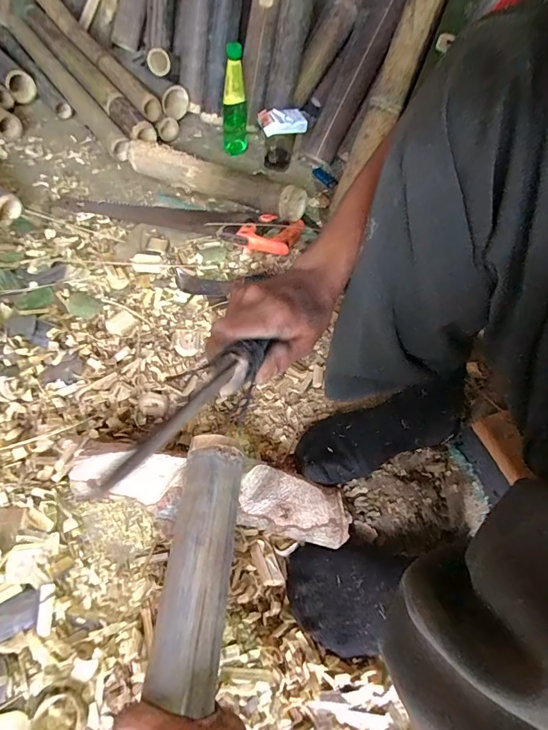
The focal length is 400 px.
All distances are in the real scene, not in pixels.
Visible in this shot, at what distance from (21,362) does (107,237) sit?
308 mm

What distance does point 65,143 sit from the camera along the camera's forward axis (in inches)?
37.30

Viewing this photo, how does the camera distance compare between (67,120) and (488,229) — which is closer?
(488,229)

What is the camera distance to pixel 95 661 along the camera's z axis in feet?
1.352

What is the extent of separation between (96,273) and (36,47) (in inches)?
29.45

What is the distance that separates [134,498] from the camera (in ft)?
1.547

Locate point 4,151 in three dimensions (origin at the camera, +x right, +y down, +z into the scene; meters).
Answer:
(-0.612, -0.487, 0.914)

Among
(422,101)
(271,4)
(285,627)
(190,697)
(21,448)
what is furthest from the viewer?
(271,4)

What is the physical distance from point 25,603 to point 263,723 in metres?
0.280

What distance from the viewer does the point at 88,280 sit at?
2.295 ft

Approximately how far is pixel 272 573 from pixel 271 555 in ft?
0.066

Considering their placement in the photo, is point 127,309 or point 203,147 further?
point 203,147

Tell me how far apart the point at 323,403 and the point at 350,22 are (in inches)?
36.81

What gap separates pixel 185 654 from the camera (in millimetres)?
345

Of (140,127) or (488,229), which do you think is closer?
(488,229)

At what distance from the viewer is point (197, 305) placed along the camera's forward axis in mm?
697

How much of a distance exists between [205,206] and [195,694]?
32.19 inches

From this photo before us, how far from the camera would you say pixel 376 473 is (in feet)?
1.769

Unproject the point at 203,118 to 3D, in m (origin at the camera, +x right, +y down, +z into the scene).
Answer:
(-0.176, -0.615, 1.005)

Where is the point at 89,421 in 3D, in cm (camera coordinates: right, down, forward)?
(-25.5, 7.9, 55.6)

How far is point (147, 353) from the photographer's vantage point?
0.631m

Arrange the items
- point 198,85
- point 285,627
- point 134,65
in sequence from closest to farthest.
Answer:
point 285,627
point 198,85
point 134,65

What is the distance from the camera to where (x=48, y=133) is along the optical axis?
959 millimetres
